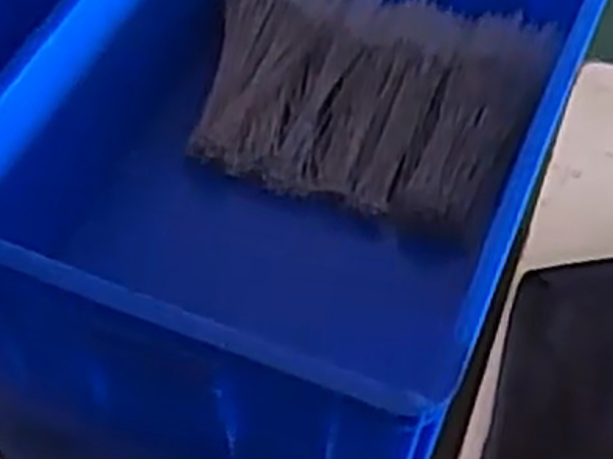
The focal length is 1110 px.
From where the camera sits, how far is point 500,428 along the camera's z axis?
51.0 centimetres

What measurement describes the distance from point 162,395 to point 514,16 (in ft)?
1.900

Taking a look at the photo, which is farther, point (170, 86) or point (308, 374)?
point (170, 86)

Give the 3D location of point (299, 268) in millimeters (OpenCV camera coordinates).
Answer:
(-7, 39, 1112)

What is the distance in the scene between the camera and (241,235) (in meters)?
1.135

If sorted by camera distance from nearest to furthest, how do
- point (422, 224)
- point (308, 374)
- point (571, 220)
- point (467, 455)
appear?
point (467, 455) < point (571, 220) < point (308, 374) < point (422, 224)

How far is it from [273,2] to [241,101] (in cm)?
11.2

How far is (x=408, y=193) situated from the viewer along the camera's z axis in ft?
3.662

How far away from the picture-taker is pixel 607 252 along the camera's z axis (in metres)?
0.564

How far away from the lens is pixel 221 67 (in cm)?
117.1

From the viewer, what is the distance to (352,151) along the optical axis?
1137 millimetres

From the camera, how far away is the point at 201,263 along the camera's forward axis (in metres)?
1.112

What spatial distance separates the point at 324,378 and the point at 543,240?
8.52 inches

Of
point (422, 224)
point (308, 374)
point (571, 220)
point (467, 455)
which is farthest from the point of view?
point (422, 224)

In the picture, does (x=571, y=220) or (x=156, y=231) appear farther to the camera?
(x=156, y=231)

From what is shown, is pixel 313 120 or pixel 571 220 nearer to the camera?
pixel 571 220

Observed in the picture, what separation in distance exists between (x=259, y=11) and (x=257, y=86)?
8.2cm

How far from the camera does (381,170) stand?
112.8cm

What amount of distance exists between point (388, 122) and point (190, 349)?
0.478 metres

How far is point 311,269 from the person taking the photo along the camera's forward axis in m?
1.110

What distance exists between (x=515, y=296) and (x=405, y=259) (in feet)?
1.823

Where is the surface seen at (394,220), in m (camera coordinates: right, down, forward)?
(0.087, -0.009, 1.106)

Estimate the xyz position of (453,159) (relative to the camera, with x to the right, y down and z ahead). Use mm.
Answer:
(149, -71, 1133)
